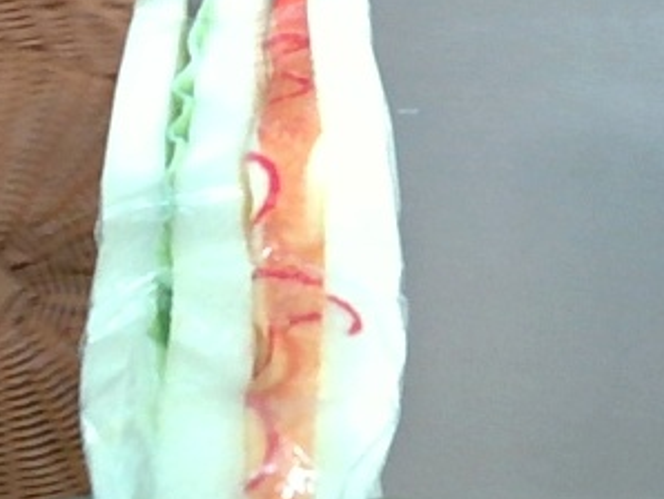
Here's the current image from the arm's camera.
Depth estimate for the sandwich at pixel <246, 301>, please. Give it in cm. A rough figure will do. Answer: 12 centimetres.
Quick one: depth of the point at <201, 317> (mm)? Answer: 119 millimetres.
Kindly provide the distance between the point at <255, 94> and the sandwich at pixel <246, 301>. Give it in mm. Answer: 34 millimetres.
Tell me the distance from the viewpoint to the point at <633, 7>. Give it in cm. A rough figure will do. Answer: 37 centimetres.
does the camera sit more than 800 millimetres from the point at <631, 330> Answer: Nope.
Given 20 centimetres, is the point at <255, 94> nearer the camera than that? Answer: Yep.
